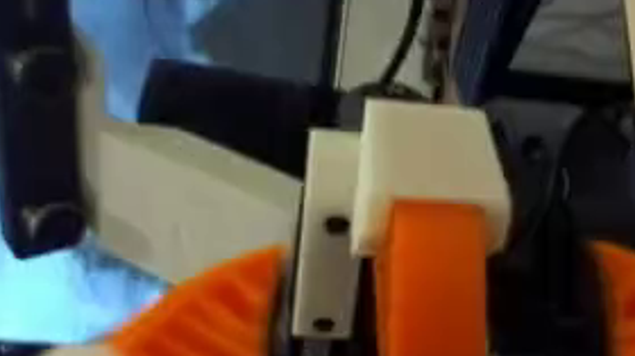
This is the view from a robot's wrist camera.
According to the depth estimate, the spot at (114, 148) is 30.7 centimeters from the camera.
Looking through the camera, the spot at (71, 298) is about 231.5 centimeters away.
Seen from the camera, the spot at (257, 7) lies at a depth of 263.6 centimeters.
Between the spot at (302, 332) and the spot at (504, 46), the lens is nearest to the spot at (302, 332).
